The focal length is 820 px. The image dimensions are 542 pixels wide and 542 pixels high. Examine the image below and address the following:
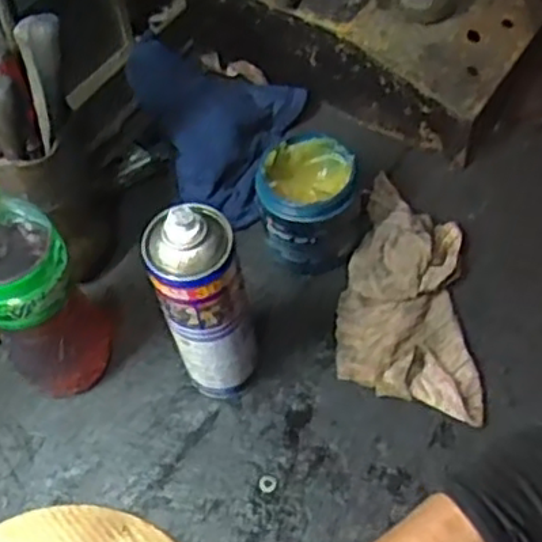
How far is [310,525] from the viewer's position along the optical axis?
66.1 centimetres

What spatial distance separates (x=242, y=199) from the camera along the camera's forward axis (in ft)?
2.645

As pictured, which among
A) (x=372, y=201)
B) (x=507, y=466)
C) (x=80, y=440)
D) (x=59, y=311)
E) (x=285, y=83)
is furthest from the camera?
(x=285, y=83)

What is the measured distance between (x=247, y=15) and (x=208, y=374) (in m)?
0.385

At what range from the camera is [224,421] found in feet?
2.327

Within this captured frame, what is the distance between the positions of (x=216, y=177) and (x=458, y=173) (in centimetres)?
24.6

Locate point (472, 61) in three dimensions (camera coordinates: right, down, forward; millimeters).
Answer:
(196, -204, 798)

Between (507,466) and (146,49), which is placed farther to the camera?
(146,49)

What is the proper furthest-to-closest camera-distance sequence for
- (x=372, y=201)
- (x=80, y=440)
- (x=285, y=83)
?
(x=285, y=83) → (x=372, y=201) → (x=80, y=440)

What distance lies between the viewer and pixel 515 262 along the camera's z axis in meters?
0.772

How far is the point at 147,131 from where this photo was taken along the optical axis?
0.843 meters

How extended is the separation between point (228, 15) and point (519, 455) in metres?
0.595

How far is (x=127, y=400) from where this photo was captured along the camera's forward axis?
730 mm

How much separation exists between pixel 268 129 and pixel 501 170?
239mm

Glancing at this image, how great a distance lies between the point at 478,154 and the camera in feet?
2.726

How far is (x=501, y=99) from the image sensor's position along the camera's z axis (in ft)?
2.754

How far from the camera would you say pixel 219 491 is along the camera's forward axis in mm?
679

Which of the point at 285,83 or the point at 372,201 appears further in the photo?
the point at 285,83

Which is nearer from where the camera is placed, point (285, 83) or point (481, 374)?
point (481, 374)

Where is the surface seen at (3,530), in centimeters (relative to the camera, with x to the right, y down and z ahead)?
(-21.4, 20.7, 66.4)

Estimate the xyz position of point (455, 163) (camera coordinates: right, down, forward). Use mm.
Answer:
(186, -109, 832)

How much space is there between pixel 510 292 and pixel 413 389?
0.141 metres

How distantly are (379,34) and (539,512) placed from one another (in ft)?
1.671
